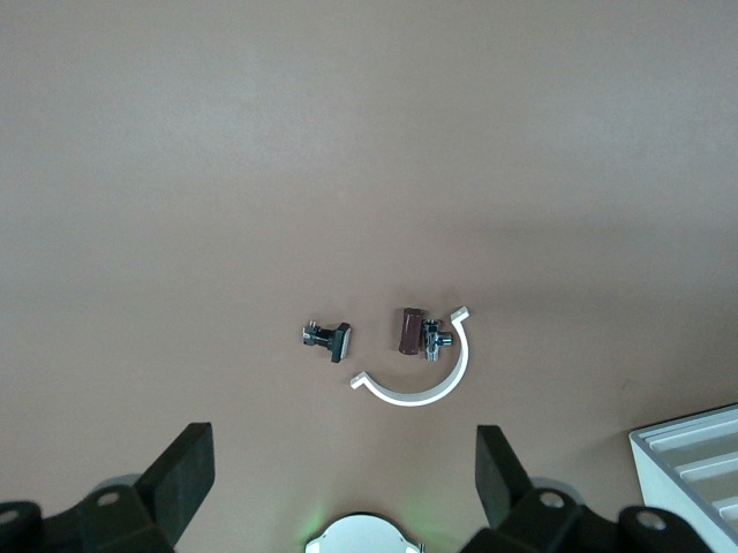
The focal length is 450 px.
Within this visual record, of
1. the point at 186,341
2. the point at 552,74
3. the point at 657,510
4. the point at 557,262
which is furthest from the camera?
the point at 186,341

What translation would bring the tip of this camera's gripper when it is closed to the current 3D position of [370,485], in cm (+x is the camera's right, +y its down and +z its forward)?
(0.7, 26.5, 54.8)

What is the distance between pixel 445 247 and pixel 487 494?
49.2cm

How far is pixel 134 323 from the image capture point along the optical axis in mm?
652

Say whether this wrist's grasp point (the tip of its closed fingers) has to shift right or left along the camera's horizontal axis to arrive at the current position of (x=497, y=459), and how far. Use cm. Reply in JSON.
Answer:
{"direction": "right", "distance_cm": 4.6}

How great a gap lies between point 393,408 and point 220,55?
53.9 centimetres

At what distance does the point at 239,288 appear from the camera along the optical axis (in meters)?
0.64

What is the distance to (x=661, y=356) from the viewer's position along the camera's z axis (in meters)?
0.65

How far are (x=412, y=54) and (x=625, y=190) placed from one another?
33.1 cm

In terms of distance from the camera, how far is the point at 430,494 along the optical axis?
28.12 inches

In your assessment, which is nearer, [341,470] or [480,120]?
[480,120]

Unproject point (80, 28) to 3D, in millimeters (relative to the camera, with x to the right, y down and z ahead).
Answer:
(-366, -317, 555)

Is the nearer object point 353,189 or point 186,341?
point 353,189

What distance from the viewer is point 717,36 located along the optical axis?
1.772 ft

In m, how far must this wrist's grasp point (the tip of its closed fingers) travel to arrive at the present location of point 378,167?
0.47

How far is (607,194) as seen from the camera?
0.59 meters

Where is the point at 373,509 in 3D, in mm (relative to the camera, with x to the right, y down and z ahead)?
(1, 372, 724)

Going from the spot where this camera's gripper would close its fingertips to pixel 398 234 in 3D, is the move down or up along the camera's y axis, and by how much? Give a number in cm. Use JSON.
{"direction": "up", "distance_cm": 12.6}

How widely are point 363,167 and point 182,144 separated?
241 mm

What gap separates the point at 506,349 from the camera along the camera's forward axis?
2.127ft

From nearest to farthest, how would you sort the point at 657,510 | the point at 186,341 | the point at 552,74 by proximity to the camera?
the point at 657,510 → the point at 552,74 → the point at 186,341

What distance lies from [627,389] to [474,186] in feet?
1.26

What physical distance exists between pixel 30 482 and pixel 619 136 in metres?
1.03

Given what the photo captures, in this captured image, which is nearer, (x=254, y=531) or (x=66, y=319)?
(x=66, y=319)

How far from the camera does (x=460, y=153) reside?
22.90 inches

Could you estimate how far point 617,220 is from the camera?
59.9cm

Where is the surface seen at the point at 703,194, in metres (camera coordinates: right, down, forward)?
(0.440, -0.116, 0.588)
